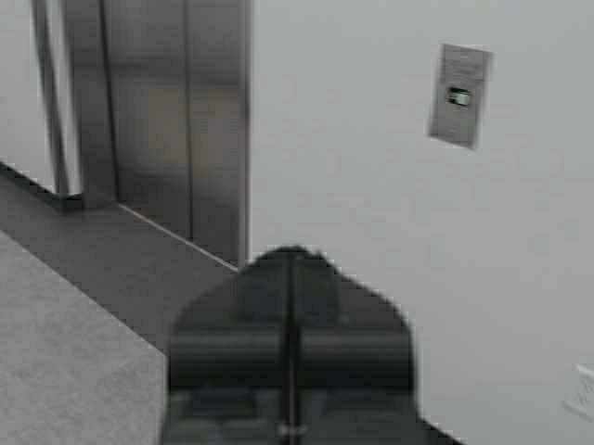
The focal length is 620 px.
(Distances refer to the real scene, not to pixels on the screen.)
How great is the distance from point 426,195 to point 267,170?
0.484 metres

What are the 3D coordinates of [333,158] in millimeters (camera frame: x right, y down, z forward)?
(83, -200, 1490)

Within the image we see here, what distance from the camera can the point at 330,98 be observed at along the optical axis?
1.446 metres

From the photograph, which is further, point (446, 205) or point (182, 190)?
point (182, 190)

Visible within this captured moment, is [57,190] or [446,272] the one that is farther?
[57,190]

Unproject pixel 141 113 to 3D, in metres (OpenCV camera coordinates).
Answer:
(-0.602, -0.489, 2.372)

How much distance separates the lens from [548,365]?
1256 millimetres

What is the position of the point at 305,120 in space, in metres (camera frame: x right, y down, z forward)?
(0.017, -0.296, 1.515)

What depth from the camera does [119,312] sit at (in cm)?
195.9

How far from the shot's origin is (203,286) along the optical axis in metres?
2.129

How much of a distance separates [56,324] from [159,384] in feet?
1.430

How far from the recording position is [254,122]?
64.45 inches

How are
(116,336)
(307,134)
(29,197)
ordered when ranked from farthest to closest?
(29,197)
(116,336)
(307,134)

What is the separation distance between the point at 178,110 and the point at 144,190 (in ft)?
1.454

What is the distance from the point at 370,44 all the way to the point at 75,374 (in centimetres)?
114.4

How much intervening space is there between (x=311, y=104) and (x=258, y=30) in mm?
237

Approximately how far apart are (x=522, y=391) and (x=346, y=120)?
0.710m

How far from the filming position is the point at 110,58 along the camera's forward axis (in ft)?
7.870

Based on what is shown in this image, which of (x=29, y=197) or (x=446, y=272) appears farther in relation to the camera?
(x=29, y=197)

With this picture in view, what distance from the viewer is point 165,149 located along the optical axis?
233.3cm

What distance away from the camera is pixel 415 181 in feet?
4.434

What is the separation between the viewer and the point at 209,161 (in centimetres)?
217.7

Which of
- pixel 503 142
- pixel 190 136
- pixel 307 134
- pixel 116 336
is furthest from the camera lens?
pixel 190 136
